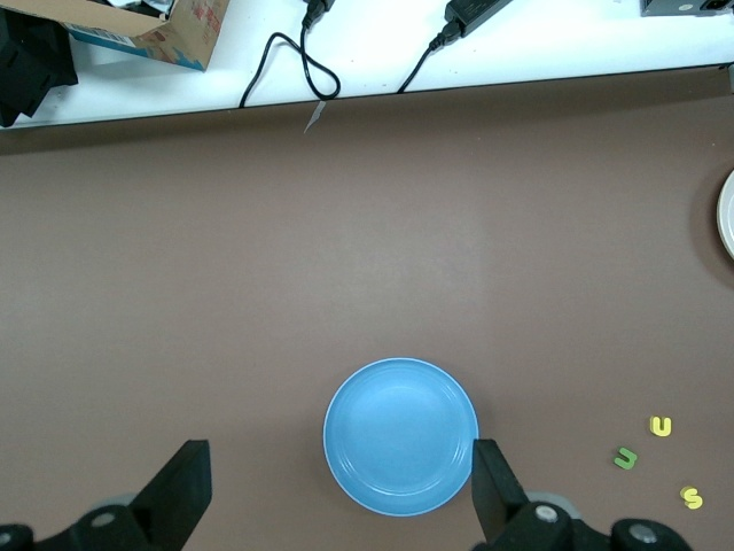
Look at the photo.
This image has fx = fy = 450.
Current distance from fingertips to the blue plate located at (401, 429)? Tell me briefly.
Approximately 443 millimetres.

